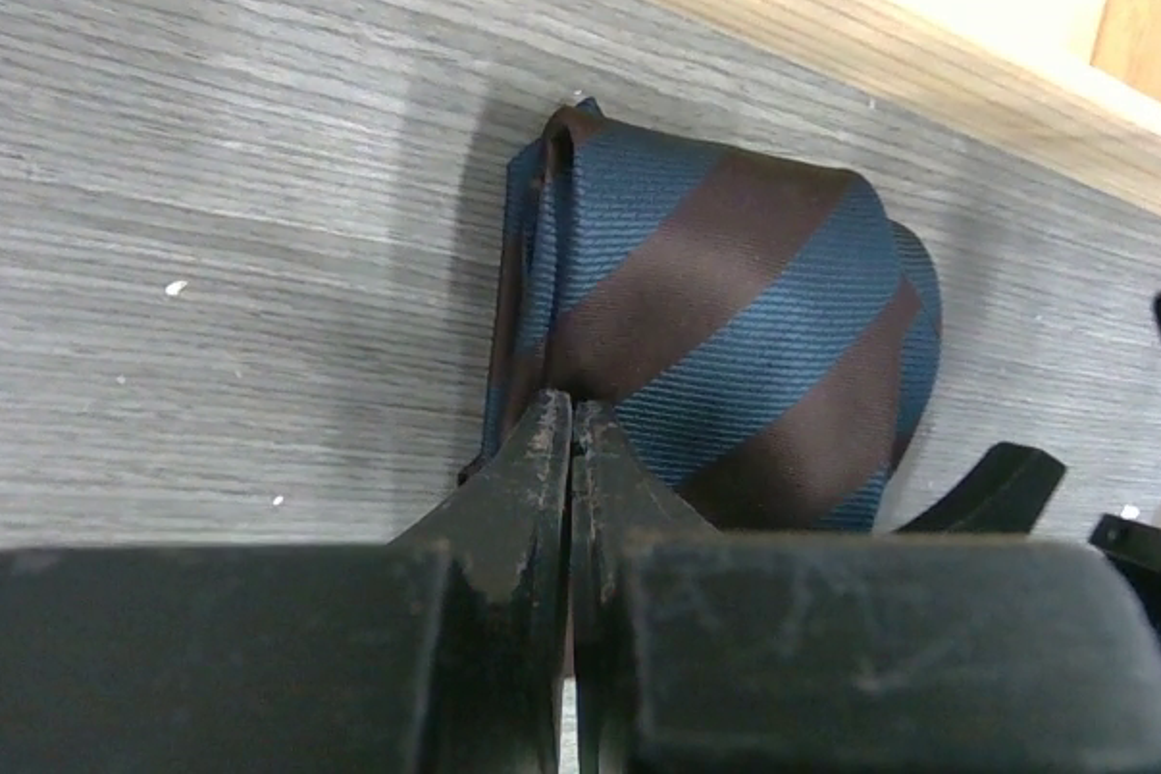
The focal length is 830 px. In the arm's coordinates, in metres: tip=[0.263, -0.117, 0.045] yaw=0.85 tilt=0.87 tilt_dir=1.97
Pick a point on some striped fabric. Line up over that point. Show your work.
Striped fabric: at (721, 293)
Spot straight below the gripper: (498, 384)
Offset right in the image ≈ 0.021 m
Offset up in the image ≈ 0.022 m
Image right, in the arm's axes = (cos(yaw), sin(yaw)) = (cos(0.85), sin(0.85)) = (0.660, 0.751)
Image up, in the arm's axes = (-sin(yaw), cos(yaw)) = (-0.751, 0.660)
Move = offset right × image right + offset up × image up = 0.021 × (0.660, 0.751) + 0.022 × (-0.751, 0.660) = (-0.003, 0.030) m
New position = tip + move = (0.263, -0.117) + (-0.003, 0.030) = (0.260, -0.087) m
Length of the move = √((-0.003)² + 0.030²) = 0.030 m
Lined up before moving (within 0.02 m)? 0.030 ≥ 0.02, so no
